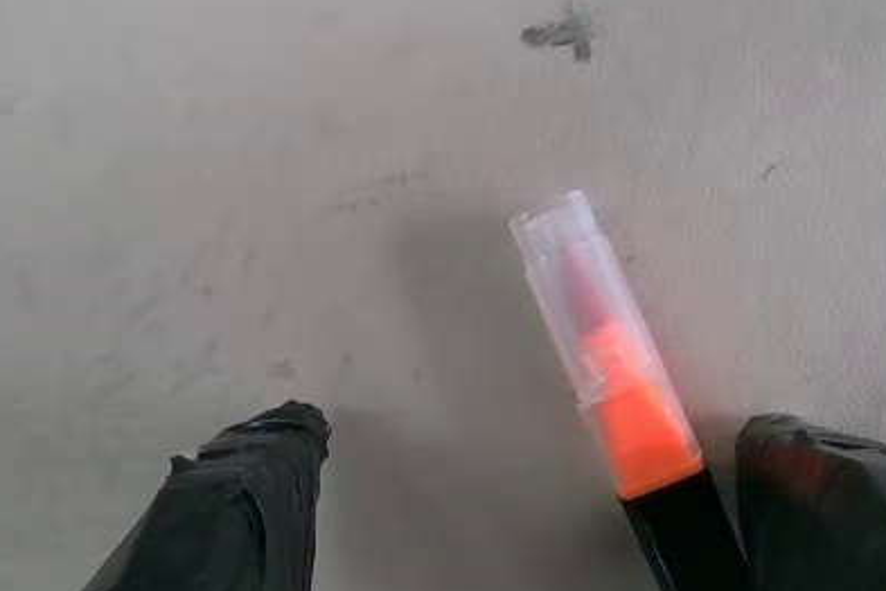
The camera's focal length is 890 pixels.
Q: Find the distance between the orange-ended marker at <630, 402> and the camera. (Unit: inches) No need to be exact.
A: 4 in
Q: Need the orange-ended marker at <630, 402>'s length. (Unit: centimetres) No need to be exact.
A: 3 cm
